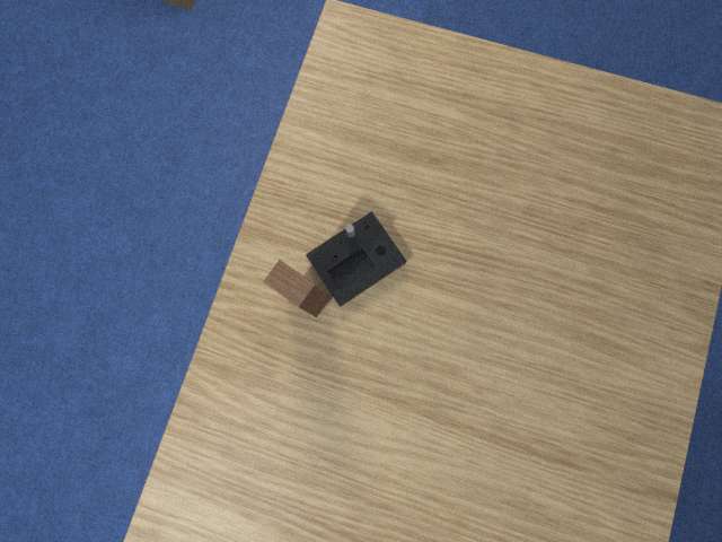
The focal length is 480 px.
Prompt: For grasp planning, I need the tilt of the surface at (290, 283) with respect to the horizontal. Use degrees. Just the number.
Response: 0

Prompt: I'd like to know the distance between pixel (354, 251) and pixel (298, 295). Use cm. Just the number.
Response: 19

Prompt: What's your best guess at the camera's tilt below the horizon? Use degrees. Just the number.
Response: 80

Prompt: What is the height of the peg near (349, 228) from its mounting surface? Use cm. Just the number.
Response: 3

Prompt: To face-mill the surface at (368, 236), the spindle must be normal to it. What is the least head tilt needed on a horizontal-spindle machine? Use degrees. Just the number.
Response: 90

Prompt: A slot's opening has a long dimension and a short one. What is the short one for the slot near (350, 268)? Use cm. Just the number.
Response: 3

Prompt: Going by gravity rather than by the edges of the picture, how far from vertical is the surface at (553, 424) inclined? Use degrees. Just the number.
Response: 90

